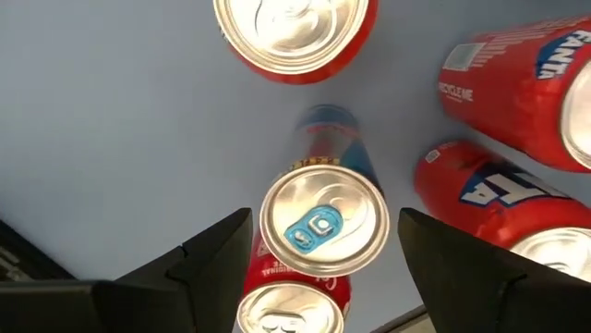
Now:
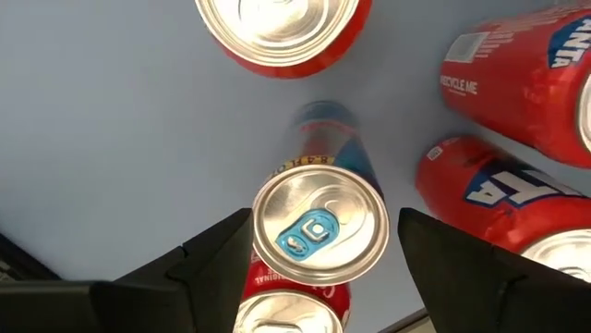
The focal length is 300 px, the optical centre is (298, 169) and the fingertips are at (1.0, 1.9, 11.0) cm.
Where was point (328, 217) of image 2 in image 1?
[332, 213]
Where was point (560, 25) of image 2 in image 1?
[547, 40]
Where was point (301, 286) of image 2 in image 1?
[306, 277]
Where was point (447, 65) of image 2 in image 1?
[445, 72]
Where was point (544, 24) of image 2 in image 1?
[533, 38]
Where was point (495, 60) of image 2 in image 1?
[489, 70]
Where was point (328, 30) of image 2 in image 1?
[336, 41]
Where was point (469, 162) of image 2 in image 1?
[465, 165]
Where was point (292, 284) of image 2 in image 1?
[297, 276]
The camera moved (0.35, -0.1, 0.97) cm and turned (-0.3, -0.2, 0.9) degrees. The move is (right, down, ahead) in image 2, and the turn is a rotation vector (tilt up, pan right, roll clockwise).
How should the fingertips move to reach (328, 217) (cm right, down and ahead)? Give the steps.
Match in image 1: (332, 213)
Lens distortion: small
Corrected for the turn = (332, 213) rotated by (0.3, 0.2, -0.9) degrees = (334, 211)
Disparity in x = 334 - 328 = 6 px, too small to triangulate
Depth ≈ 10.8 cm
Right of the camera = (x - centre x) × depth / focal length = (328 - 298) × 10.8 / 300 = 1.1 cm
Down from the camera = (y - centre y) × depth / focal length = (217 - 169) × 10.8 / 300 = 1.7 cm
From the fingertips = (right, down, depth) - fingertips = (1.1, 1.7, 10.8) - (1.0, 1.9, 11.0) = (0.1, -0.2, -0.2) cm
Between the fingers? yes
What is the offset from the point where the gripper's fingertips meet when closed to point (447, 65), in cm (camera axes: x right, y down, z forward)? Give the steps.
Match in image 1: (445, 72)
Lens distortion: small
Corrected for the turn = (445, 72) rotated by (0.3, 0.2, -0.9) degrees = (445, 68)
Disparity in y = 68 - 65 = 3 px, too small to triangulate
Depth ≈ 20.2 cm
Right of the camera = (x - centre x) × depth / focal length = (447 - 298) × 20.2 / 300 = 10.0 cm
Down from the camera = (y - centre y) × depth / focal length = (65 - 169) × 20.2 / 300 = -7.0 cm
From the fingertips = (right, down, depth) - fingertips = (10.0, -7.0, 20.2) - (1.0, 1.9, 11.0) = (9.0, -8.9, 9.2) cm
Between the fingers? no
